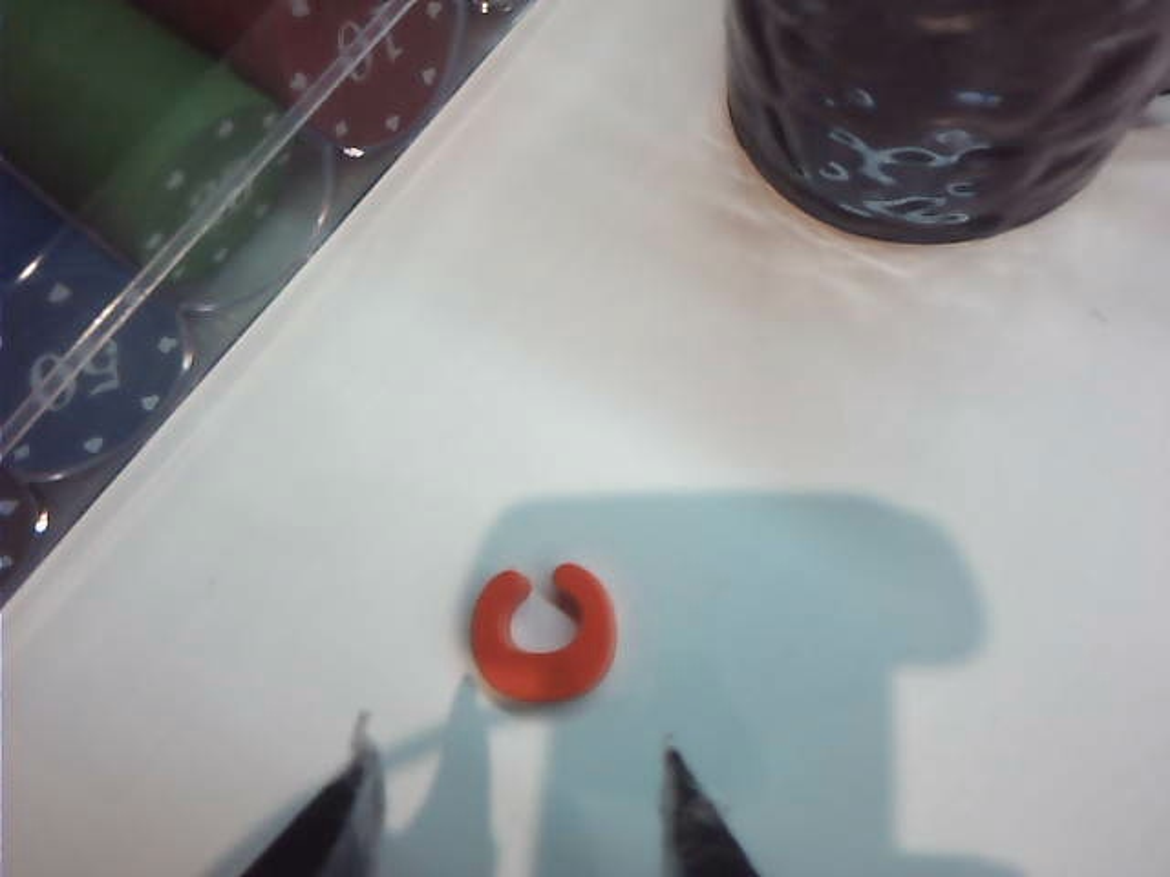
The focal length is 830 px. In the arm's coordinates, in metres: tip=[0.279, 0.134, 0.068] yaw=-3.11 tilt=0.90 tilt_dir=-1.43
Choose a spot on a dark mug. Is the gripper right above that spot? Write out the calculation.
Dark mug: pixel (942, 110)
Going straight down, the gripper lands at: (577, 751)
Gap right in the picture ≈ 0.057 m
Gap up in the picture ≈ 0.085 m
Picture right, in the arm's axes = (cos(yaw), sin(yaw)) = (cos(-3.11), sin(-3.11)) = (-1.000, -0.032)
Picture up, in the arm's axes = (-sin(yaw), cos(yaw)) = (0.032, -1.000)
Move = gap right · picture right + gap up · picture up = 0.057 · (-1.000, -0.032) + 0.085 · (0.032, -1.000) = (-0.054, -0.087) m
Goal = tip + move = (0.279, 0.134) + (-0.054, -0.087) = (0.225, 0.047) m
Distance to move = √((-0.054)² + (-0.087)²) = 0.102 m
Lined up (within 0.02 m)? 0.102 ≥ 0.02, so no
